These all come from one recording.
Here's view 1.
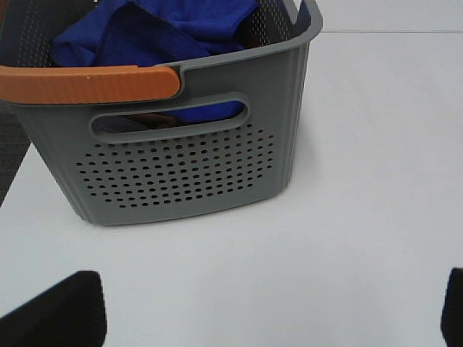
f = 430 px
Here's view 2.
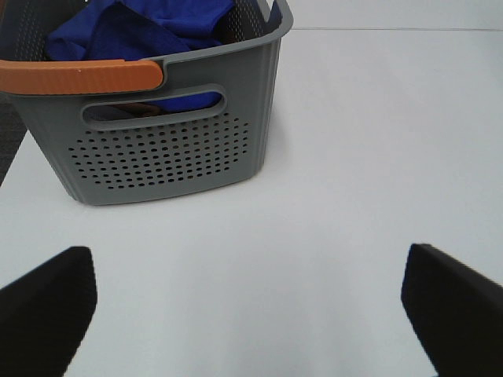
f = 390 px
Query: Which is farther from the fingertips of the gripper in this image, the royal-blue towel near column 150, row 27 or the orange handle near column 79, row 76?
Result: the royal-blue towel
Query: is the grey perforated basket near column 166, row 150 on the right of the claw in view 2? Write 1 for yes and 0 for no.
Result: 0
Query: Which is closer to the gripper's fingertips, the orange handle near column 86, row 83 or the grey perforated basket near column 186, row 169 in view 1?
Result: the orange handle
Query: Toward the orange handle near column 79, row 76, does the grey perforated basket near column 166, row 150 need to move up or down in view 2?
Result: up
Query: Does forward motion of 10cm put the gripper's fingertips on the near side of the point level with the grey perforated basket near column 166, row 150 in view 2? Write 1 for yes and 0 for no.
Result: 1
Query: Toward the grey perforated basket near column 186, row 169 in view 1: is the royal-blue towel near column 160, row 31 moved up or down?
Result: down
